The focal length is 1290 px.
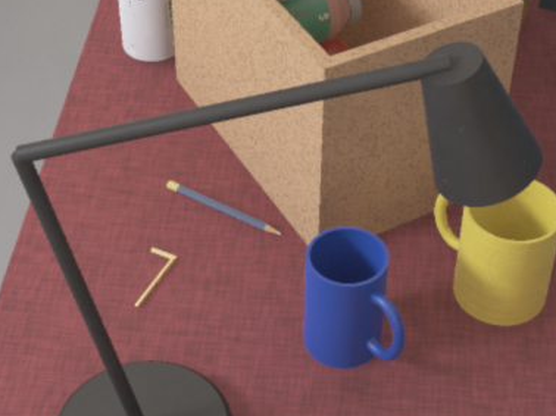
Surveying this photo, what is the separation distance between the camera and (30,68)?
2773 millimetres

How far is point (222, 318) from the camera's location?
1.138 m

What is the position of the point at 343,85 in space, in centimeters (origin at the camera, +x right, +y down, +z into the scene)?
(4.0, -7.5, 78.6)

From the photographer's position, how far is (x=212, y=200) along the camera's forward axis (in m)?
1.235

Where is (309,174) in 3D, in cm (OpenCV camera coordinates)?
(2.8, -3.0, 114.1)

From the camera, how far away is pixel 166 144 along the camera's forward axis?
1.304 m

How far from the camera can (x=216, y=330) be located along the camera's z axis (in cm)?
112.9

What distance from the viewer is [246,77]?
3.928 ft

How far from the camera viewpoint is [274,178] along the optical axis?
122.1 cm

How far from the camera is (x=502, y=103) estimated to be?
0.786 m

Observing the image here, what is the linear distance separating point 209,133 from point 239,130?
0.063 metres

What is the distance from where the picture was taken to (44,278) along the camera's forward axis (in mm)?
1172

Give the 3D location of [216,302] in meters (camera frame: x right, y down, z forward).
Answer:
(-0.054, 0.083, 1.152)
